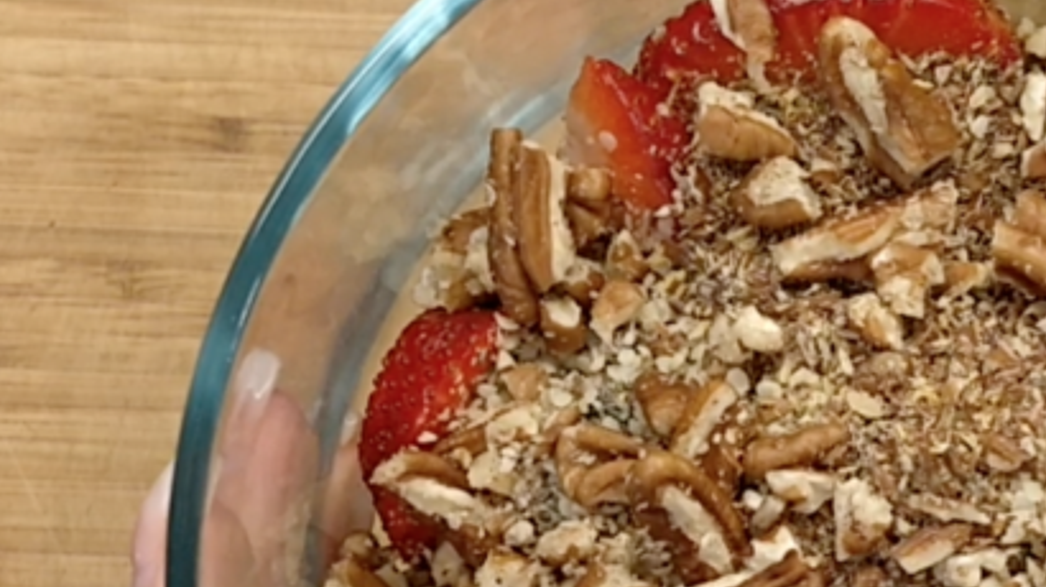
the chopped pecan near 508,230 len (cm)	2.1
